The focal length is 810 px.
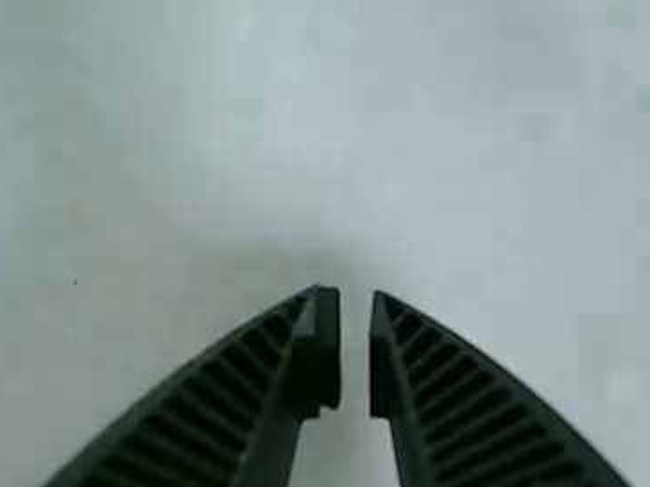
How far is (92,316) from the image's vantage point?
0.516 ft

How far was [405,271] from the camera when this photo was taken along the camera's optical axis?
14.2cm

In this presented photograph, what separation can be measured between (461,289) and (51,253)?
7.9 cm

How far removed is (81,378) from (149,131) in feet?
0.16

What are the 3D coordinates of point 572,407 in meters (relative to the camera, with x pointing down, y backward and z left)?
(0.027, -0.133, -0.041)

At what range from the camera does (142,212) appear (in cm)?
15.6

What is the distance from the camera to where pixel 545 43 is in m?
0.14

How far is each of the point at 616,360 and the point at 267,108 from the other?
76 mm

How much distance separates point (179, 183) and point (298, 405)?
5.5 cm

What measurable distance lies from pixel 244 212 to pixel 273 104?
21 millimetres

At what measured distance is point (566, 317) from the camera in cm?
13.5

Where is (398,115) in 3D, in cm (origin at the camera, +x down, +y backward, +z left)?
(-2.3, -14.4, -1.3)

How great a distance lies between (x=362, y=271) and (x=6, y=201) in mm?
73

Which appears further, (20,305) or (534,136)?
(20,305)

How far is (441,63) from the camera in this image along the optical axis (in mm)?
143

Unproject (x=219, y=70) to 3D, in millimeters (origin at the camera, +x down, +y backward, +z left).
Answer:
(-33, -154, 20)

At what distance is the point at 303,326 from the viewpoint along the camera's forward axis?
0.12m

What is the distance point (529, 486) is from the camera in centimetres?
8.8

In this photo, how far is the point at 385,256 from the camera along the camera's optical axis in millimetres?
143

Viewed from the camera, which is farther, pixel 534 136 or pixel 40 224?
pixel 40 224

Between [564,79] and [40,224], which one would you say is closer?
[564,79]
